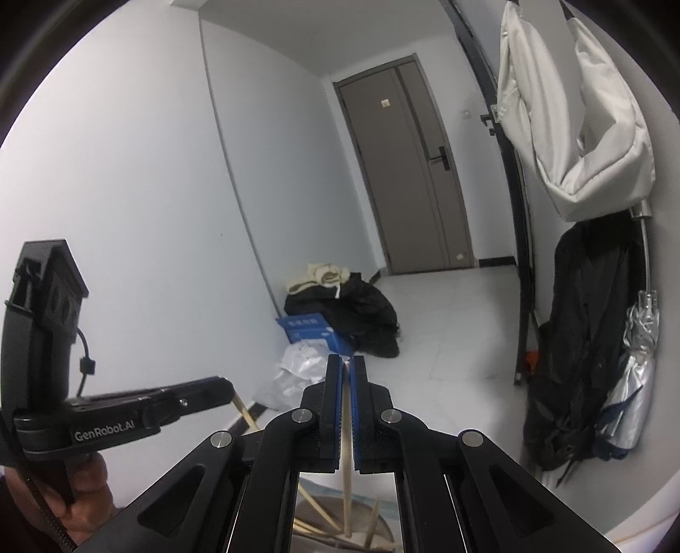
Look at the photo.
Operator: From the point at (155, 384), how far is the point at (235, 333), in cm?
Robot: 44.9
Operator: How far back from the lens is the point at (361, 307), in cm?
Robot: 127.9
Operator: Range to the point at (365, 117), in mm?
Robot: 2001
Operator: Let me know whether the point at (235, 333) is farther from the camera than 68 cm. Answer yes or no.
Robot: Yes
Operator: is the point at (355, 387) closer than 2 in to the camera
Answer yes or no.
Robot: No
